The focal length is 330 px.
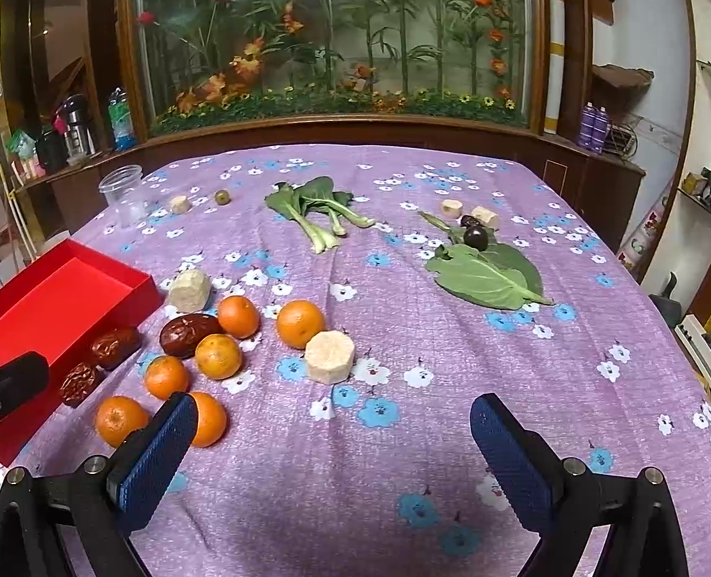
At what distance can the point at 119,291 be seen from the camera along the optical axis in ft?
0.96

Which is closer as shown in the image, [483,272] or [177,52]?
[483,272]

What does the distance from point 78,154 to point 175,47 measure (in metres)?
0.76

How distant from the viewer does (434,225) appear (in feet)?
1.33

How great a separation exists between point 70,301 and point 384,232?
0.38m

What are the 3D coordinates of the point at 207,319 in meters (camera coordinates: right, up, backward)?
(-0.115, -0.024, -0.239)

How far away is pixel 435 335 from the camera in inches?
10.09

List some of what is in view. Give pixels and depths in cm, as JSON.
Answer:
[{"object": "large green leaf", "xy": [486, 276], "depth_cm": 30.0}]

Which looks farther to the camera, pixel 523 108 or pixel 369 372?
pixel 523 108

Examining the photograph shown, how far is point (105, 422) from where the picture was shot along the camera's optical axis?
0.494 ft

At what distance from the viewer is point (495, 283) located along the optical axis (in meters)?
0.29

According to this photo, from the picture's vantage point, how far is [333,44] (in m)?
1.08

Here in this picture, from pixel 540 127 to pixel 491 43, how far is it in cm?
42.4

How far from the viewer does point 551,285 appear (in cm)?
30.7

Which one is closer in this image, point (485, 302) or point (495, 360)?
point (495, 360)

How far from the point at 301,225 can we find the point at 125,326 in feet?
0.76

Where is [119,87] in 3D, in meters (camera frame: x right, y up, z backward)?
(-1.072, 0.957, -1.028)

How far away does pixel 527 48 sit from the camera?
1.01 meters
